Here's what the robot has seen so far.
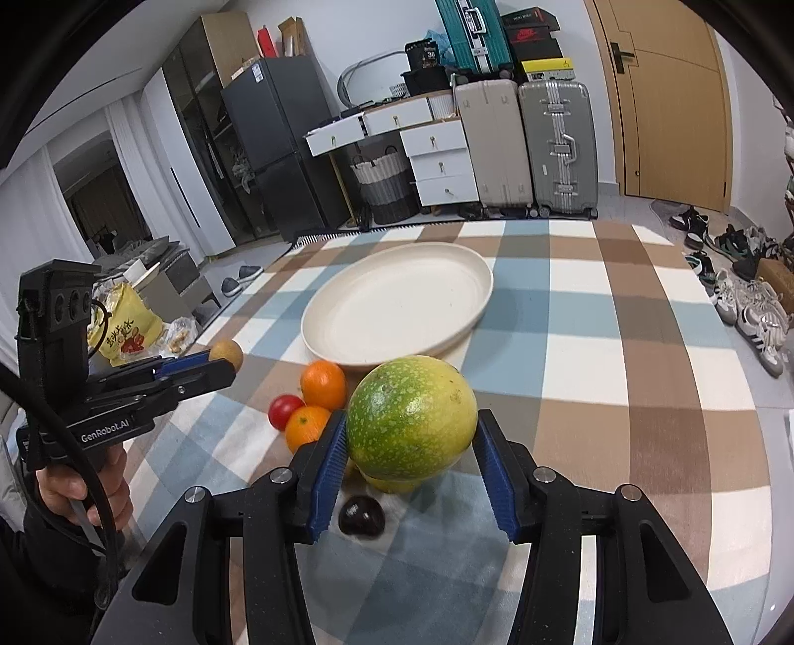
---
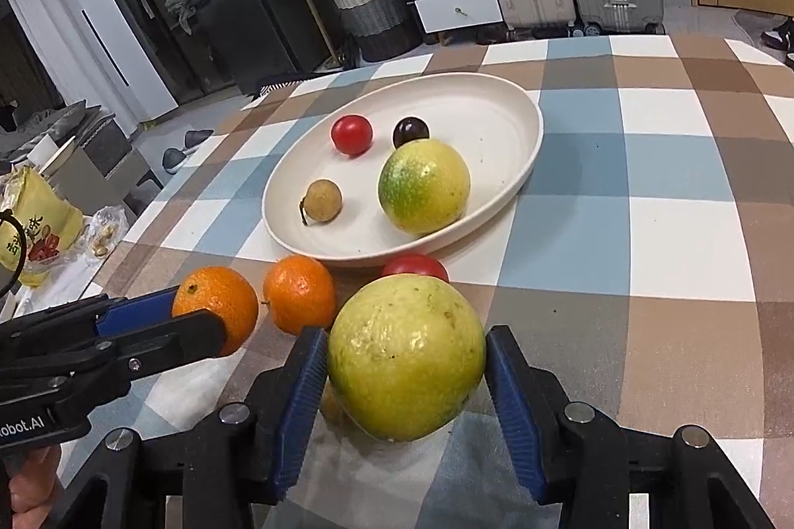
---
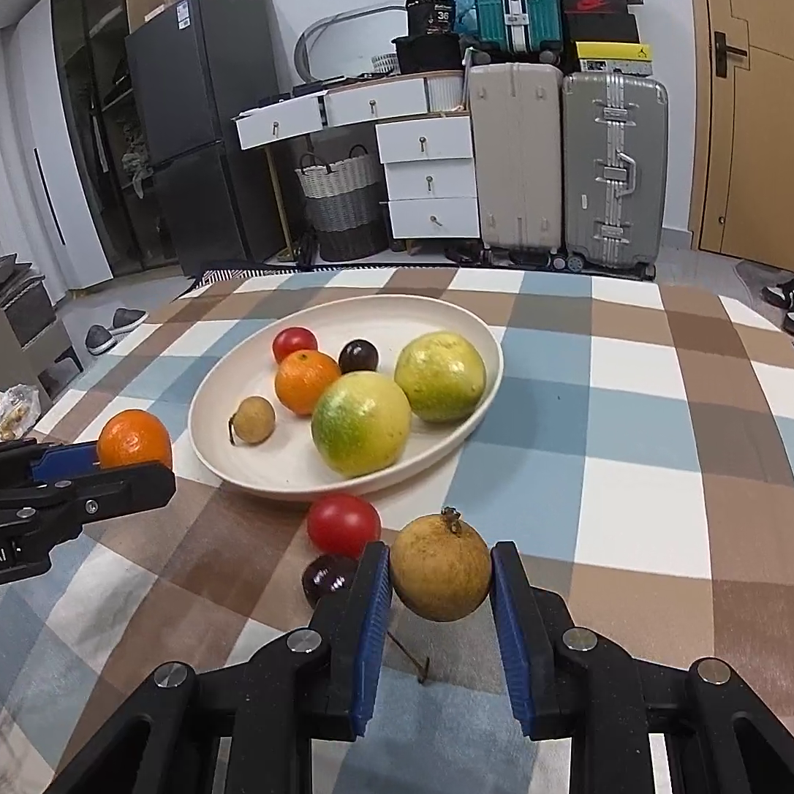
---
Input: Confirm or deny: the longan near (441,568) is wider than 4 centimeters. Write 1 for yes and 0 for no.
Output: 0
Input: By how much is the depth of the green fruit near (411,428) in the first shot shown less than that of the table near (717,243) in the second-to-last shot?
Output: 6.8 centimeters
